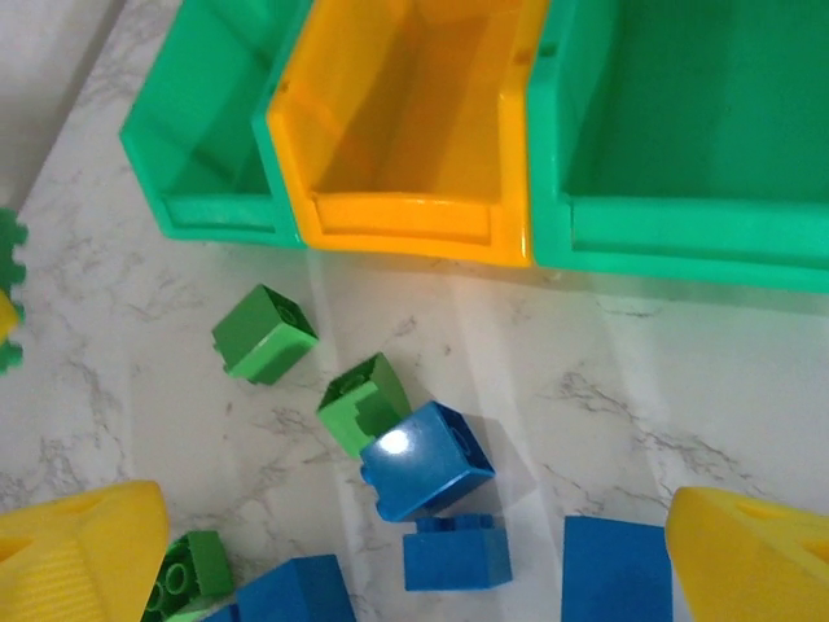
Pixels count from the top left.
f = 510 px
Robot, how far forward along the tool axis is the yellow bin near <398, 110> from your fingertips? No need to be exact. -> 248 mm
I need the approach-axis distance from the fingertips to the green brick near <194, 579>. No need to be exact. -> 93 mm
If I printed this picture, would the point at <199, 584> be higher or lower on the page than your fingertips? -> lower
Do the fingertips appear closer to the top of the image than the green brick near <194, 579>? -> yes
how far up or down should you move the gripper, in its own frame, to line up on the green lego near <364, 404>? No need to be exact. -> down by 55 mm
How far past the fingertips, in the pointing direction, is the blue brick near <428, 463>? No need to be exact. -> 84 mm
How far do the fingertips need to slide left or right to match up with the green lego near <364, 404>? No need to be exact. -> left by 23 mm
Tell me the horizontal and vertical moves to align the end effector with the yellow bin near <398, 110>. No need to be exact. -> left by 13 mm, up by 57 mm
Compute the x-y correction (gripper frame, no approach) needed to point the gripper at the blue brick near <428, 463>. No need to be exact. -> right by 4 mm, down by 61 mm
